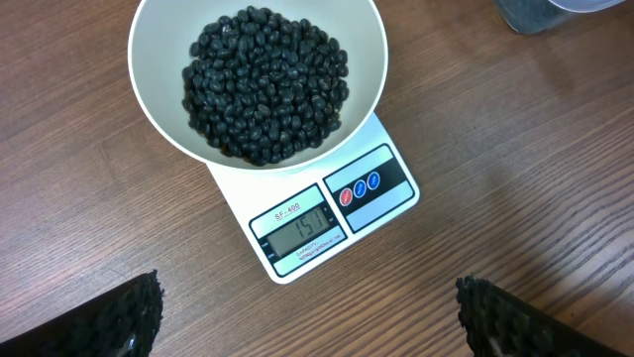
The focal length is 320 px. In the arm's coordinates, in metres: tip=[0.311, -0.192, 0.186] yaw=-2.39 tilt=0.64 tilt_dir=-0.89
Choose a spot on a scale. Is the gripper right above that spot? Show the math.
Scale: pixel (332, 213)
Going straight down, the gripper lands at: (305, 258)
Offset right in the picture ~ 0.023 m
Offset up in the picture ~ 0.038 m
Picture right, in the arm's axes = (cos(yaw), sin(yaw)) = (cos(-2.39), sin(-2.39)) = (-0.731, -0.683)
Picture up, in the arm's axes = (-sin(yaw), cos(yaw)) = (0.683, -0.731)
Move = offset right * picture right + offset up * picture up = 0.023 * (-0.731, -0.683) + 0.038 * (0.683, -0.731) = (0.009, -0.043) m
Target = tip + move = (0.311, -0.192) + (0.009, -0.043) = (0.320, -0.235) m
Length of the move = sqrt(0.009**2 + (-0.043)**2) = 0.044 m
Lined up (within 0.02 m)? 0.044 >= 0.02, so no
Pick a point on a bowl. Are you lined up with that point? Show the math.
Bowl: pixel (367, 59)
Going straight down, the gripper lands at: (305, 258)
Offset right in the picture ~ 0.042 m
Offset up in the picture ~ 0.148 m
Picture right, in the arm's axes = (cos(yaw), sin(yaw)) = (cos(-2.39), sin(-2.39)) = (-0.731, -0.683)
Picture up, in the arm's axes = (-sin(yaw), cos(yaw)) = (0.683, -0.731)
Move = offset right * picture right + offset up * picture up = 0.042 * (-0.731, -0.683) + 0.148 * (0.683, -0.731) = (0.070, -0.137) m
Target = tip + move = (0.311, -0.192) + (0.070, -0.137) = (0.381, -0.329) m
Length of the move = sqrt(0.070**2 + (-0.137)**2) = 0.154 m
Lined up (within 0.02 m)? 0.154 >= 0.02, so no
